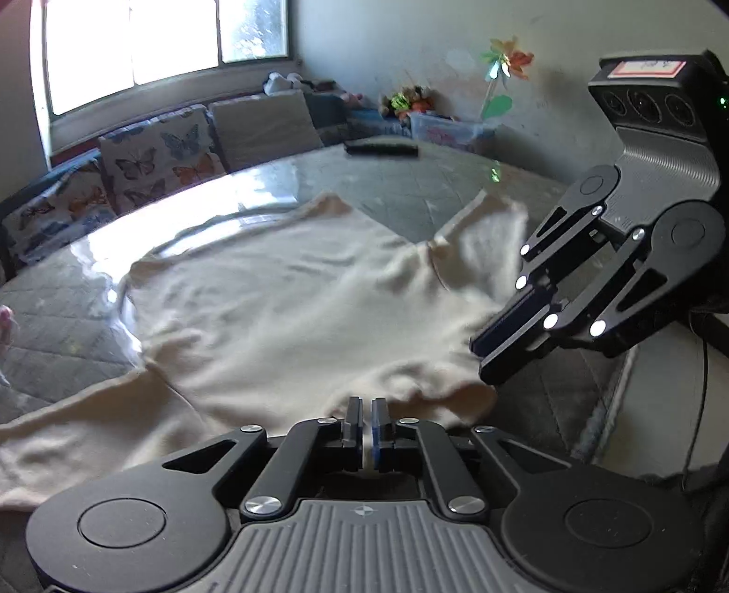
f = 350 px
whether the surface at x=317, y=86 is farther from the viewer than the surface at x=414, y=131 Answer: yep
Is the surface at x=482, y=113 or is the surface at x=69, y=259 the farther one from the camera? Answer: the surface at x=482, y=113
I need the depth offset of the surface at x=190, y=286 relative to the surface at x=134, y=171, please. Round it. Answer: -1.1 metres
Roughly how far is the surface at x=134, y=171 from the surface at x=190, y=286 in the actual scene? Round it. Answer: 1.6 metres
